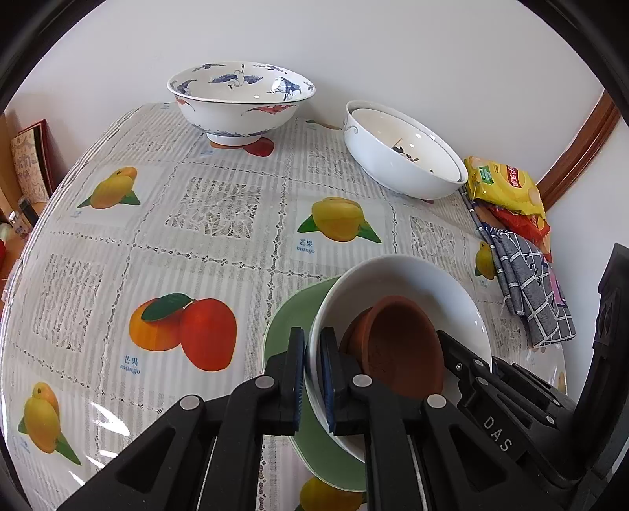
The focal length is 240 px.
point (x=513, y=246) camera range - 10.4 inches
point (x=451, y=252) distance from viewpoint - 10.8 inches
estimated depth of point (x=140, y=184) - 7.7 inches
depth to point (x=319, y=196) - 9.8 inches
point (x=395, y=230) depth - 9.9 inches
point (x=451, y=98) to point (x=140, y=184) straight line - 19.8 inches
